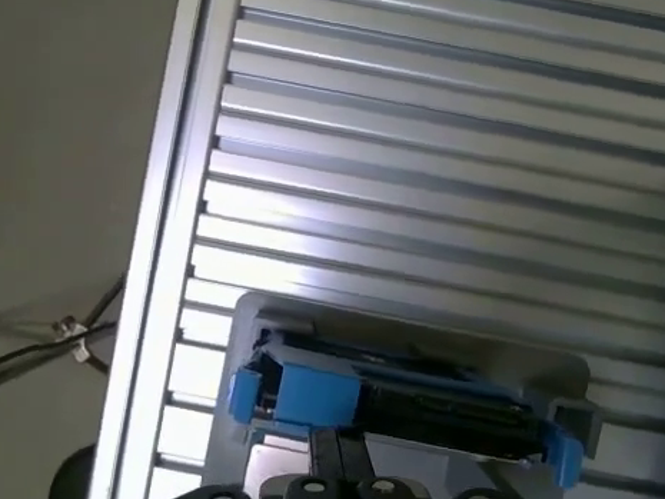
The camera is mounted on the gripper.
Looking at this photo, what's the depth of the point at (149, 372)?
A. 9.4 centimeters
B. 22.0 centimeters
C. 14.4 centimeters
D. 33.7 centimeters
D. 33.7 centimeters
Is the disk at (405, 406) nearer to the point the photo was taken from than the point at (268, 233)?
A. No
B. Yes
B. Yes
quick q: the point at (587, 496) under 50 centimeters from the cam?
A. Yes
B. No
A. Yes
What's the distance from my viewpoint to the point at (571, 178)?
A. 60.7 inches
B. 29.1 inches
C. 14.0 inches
C. 14.0 inches
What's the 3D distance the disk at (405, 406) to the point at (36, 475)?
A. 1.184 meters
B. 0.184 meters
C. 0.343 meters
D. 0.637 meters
A. 1.184 meters
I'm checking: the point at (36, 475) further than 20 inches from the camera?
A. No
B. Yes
B. Yes
